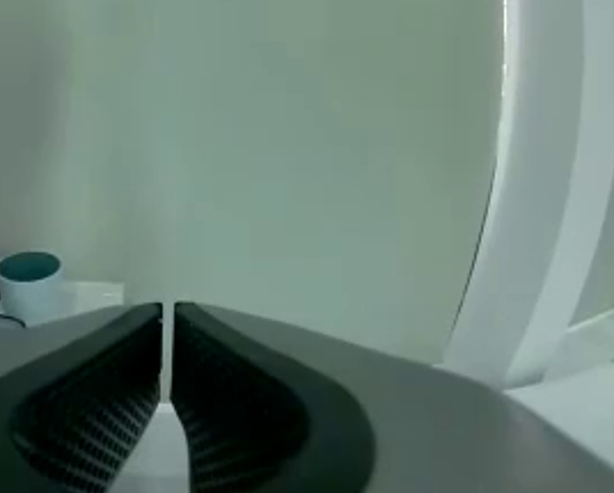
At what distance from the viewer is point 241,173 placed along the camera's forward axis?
1.669 ft

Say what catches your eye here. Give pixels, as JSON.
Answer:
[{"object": "cup", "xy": [33, 285]}]

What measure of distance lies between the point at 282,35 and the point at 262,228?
29.9cm

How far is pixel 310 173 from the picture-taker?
54.6cm

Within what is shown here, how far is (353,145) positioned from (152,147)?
316mm

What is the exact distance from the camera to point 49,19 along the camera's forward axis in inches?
12.40

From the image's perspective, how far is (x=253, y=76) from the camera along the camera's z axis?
18.03 inches

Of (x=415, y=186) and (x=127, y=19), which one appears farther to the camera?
(x=415, y=186)

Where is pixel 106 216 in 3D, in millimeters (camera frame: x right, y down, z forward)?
(-298, -33, 468)

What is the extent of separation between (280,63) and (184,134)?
0.179 meters

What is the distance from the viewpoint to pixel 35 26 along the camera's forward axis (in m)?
0.310

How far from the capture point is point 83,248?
1.553ft

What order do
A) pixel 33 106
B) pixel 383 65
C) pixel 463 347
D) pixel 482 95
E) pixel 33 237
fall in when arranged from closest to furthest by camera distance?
pixel 33 106 → pixel 33 237 → pixel 383 65 → pixel 482 95 → pixel 463 347

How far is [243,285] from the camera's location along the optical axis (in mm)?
591

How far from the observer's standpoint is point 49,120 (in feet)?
1.236

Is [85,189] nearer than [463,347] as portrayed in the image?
Yes

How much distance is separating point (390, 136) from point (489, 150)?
0.758 ft

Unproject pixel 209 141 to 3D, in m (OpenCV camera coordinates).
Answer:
(-0.135, -0.149, 0.472)
